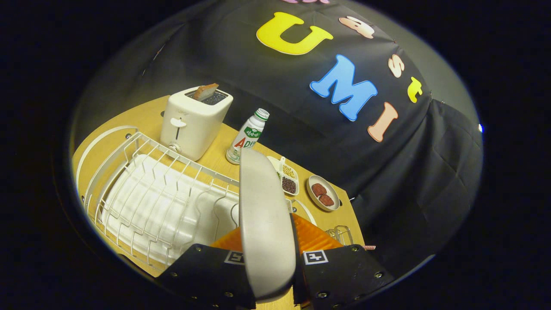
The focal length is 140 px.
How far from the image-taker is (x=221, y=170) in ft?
1.16

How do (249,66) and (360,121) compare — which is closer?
(249,66)

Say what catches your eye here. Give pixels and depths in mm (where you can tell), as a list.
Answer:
- small wire basket [341, 234]
- white toaster [193, 123]: 227 mm
- wooden table [219, 155]: 393 mm
- small drink bottle [246, 137]: 341 mm
- white wire dish rack [150, 203]
- pale grey plate [264, 223]

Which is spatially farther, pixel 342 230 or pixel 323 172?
pixel 323 172

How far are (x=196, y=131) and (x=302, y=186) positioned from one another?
1.390 ft

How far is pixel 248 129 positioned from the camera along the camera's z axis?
1.091ft

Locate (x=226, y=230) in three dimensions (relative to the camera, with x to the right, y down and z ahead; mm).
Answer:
(-103, 155, 228)

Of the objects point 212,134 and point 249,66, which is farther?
point 249,66

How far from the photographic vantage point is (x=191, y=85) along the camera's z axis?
47.4 cm

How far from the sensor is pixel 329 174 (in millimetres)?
905

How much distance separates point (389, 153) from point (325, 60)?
2.957 feet

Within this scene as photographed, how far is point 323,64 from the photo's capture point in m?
0.50

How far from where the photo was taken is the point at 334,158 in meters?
0.84

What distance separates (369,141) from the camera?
2.612 ft

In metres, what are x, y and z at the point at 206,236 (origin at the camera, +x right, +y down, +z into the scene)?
(-0.131, 0.157, 0.195)

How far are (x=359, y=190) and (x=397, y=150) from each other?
52.1 centimetres

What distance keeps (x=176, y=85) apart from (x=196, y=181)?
1.951 ft

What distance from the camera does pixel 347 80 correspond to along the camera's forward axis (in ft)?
1.83
